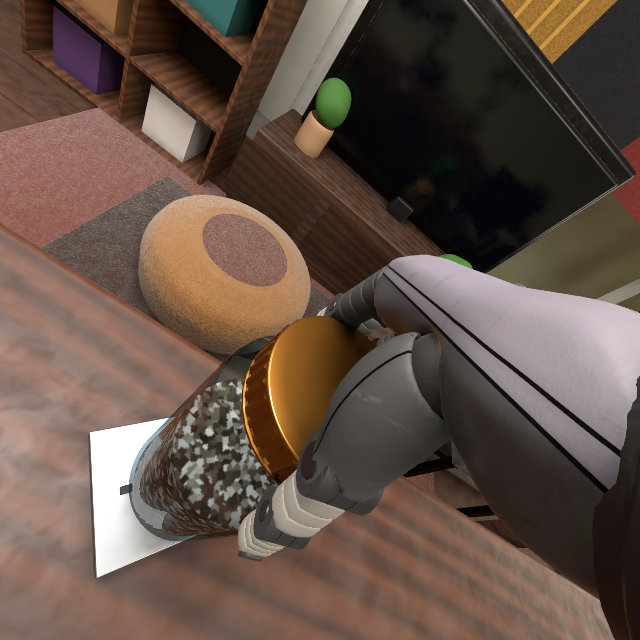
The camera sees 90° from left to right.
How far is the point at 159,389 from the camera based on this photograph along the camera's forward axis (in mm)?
400

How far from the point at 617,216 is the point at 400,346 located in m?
3.749

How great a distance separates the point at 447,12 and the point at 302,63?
93.7 cm

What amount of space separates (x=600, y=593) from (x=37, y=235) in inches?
59.82

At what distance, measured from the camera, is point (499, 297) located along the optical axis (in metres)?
0.067

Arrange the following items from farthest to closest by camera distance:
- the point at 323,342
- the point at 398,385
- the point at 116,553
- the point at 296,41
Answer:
the point at 296,41
the point at 116,553
the point at 323,342
the point at 398,385

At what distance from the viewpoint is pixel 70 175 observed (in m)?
1.302

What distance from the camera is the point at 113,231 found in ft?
4.199

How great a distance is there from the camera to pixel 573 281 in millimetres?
3180

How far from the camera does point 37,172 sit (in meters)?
1.227

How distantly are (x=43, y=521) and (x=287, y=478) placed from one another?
0.326 m

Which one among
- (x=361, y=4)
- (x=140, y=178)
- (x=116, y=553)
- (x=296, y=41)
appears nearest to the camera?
(x=116, y=553)

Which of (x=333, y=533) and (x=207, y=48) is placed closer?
(x=333, y=533)

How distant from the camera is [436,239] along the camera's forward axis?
6.199ft

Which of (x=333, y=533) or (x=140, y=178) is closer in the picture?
(x=333, y=533)

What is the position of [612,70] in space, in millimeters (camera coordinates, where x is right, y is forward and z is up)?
(1316, 1432, 1123)

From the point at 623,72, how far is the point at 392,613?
2.205 metres

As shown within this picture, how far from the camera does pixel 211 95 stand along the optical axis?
5.304 feet

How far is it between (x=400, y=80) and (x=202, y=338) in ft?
4.514

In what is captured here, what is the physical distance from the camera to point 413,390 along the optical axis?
73 mm

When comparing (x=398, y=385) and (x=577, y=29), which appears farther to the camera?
(x=577, y=29)

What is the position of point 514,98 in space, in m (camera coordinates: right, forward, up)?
(0.811, 1.327, 0.924)

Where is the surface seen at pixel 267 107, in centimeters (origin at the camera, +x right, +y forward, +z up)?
(-34.1, 206.7, 138.1)
